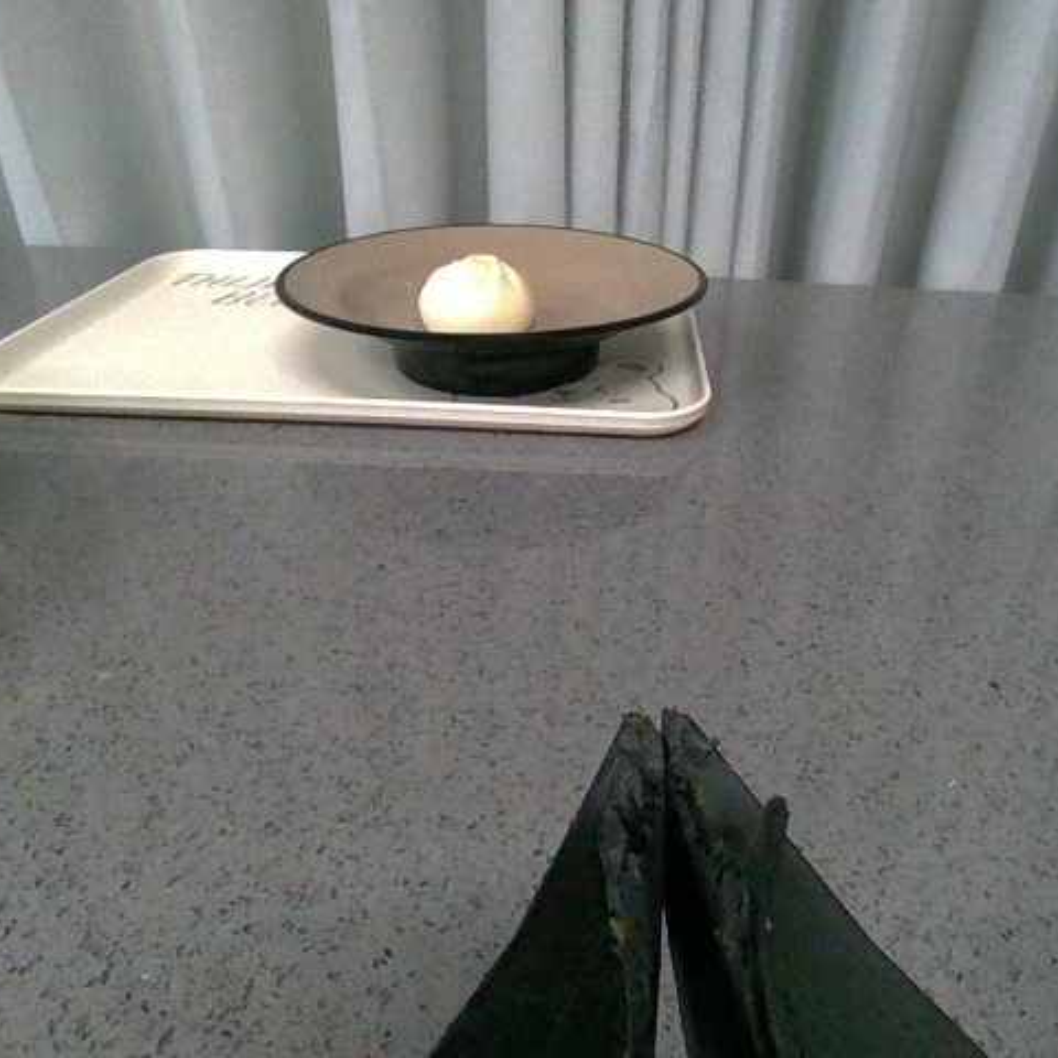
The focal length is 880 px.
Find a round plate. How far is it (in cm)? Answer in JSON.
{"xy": [600, 285], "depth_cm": 51.0}
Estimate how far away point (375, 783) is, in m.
0.229
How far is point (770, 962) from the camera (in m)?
0.063
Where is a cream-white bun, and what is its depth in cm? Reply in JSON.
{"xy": [472, 296], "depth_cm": 42.3}
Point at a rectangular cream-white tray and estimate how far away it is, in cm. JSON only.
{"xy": [184, 336], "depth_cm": 52.3}
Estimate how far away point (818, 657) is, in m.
0.279
